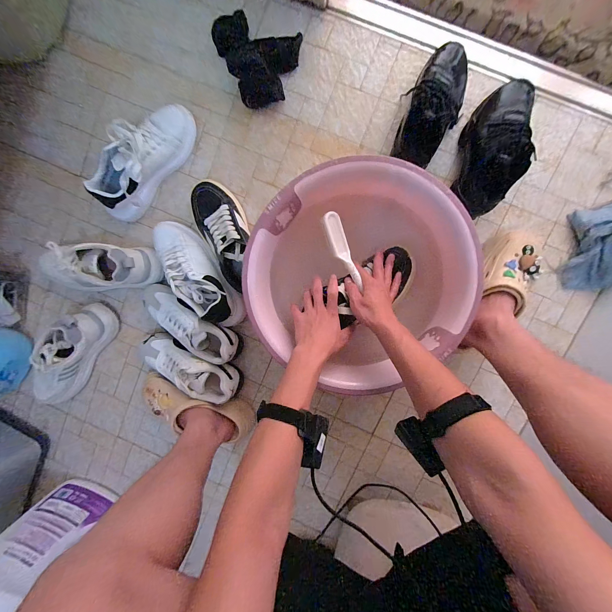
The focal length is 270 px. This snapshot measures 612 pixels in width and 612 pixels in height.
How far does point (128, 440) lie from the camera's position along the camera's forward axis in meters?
0.72

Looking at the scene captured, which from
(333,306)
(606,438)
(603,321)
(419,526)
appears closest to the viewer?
(606,438)

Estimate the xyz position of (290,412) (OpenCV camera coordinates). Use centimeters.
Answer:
(-2.1, 14.2, 35.7)

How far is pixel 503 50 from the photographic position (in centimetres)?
55.4

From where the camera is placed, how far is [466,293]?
0.47m

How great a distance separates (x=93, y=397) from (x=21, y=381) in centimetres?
18.5

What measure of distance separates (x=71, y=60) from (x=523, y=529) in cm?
108.5

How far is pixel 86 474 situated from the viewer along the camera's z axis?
74.1cm

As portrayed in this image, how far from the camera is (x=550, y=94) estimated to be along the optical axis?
0.55 meters

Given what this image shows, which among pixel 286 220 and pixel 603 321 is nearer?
pixel 286 220

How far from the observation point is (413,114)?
48.9cm

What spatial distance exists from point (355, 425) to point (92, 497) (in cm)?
71.3

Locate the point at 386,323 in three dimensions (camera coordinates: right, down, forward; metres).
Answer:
(0.129, 0.029, 0.429)

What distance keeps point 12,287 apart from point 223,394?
0.61m

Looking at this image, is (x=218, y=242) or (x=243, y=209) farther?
(x=243, y=209)

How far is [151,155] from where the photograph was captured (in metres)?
0.55

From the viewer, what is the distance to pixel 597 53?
0.54 meters

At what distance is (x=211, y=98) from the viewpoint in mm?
614

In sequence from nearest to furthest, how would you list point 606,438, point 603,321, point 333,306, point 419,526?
1. point 606,438
2. point 333,306
3. point 419,526
4. point 603,321

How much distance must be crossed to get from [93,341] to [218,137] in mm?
565

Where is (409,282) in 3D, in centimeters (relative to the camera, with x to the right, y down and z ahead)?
(21.2, -4.8, 54.7)

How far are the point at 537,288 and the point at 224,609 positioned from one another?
2.468 feet

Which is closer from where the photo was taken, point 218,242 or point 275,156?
point 218,242
